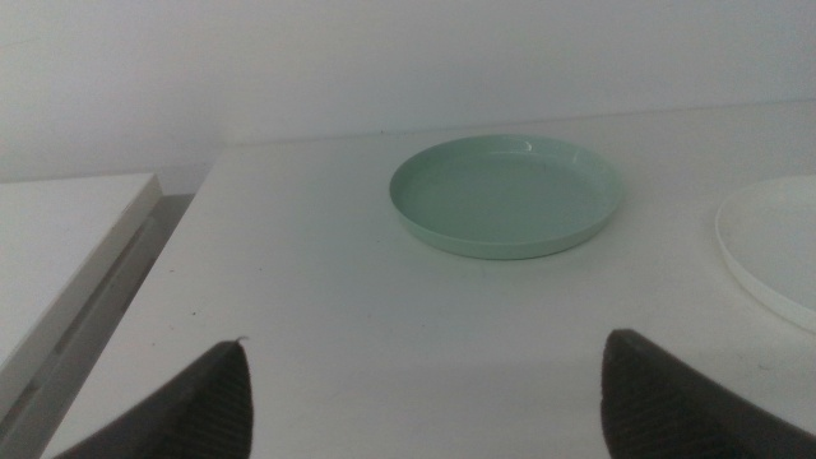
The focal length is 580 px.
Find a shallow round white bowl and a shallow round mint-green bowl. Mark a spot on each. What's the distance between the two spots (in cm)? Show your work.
Shallow round white bowl: pixel (778, 249), depth ≈ 38.5 cm
Shallow round mint-green bowl: pixel (506, 195), depth ≈ 48.2 cm
Difference across the image ≈ 17.0 cm
Depth difference = 48.2 - 38.5 = 9.7 cm
Total distance = √(difference across the image² + depth difference²) = √(17.0² + 9.7²) = 19.6 cm
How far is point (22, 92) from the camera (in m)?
0.592
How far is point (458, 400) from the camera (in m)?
0.303
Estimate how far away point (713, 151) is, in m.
0.523
